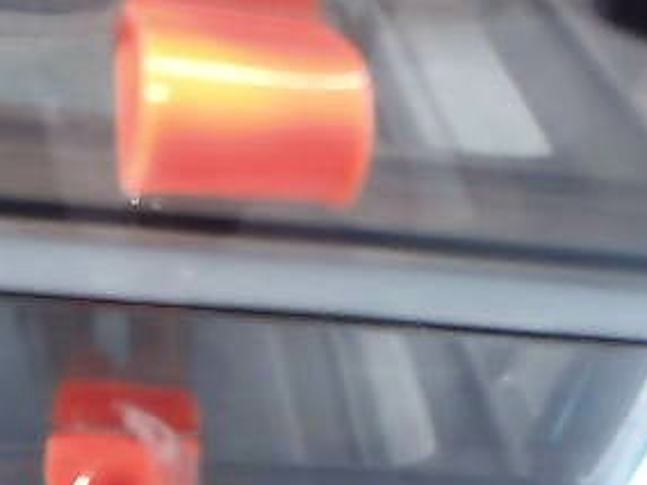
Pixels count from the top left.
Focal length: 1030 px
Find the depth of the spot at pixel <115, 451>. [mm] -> about 99 mm
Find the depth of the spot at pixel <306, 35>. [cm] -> about 7.2 cm
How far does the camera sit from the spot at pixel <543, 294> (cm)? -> about 10.1 cm
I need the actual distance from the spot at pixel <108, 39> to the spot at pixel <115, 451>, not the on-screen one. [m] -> about 0.042 m
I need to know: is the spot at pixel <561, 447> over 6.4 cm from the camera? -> yep
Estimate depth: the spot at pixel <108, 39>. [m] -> about 0.076 m
